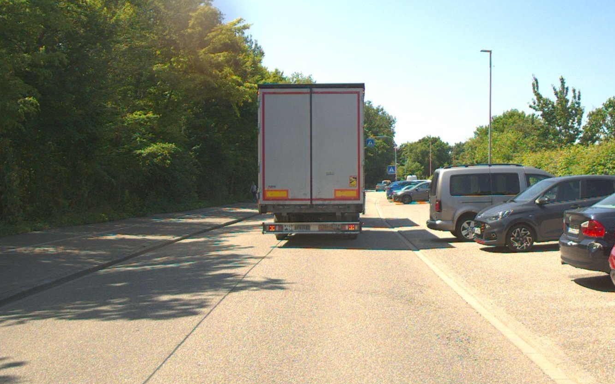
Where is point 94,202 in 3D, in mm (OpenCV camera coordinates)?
(-8654, 416, 30696)

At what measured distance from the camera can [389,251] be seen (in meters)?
16.5

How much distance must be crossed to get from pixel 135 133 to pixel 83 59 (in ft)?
41.9

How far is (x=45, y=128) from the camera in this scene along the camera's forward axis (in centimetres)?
2421

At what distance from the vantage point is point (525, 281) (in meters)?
11.1

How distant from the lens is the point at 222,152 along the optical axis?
49568mm

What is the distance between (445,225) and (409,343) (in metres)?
11.9

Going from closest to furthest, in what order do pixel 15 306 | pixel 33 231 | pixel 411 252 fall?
pixel 15 306 → pixel 411 252 → pixel 33 231

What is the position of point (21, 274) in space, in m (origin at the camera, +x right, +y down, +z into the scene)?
(-4.85, 1.33, 12.90)

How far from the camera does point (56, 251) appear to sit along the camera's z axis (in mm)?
16695

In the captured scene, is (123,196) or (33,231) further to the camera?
(123,196)

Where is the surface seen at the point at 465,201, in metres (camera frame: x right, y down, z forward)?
(3.99, 0.24, 18.70)

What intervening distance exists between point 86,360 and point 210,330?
4.76 ft

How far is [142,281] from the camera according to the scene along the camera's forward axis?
39.9 ft

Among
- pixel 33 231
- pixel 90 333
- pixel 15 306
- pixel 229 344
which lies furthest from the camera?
pixel 33 231

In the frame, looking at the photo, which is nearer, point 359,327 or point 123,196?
point 359,327

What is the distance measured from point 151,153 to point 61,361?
27093mm

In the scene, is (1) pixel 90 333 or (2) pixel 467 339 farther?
(1) pixel 90 333

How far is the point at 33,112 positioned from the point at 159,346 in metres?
16.5

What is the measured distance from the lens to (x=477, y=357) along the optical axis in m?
6.73

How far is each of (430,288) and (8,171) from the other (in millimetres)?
16667

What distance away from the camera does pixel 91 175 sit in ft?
102

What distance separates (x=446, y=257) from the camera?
1488 centimetres
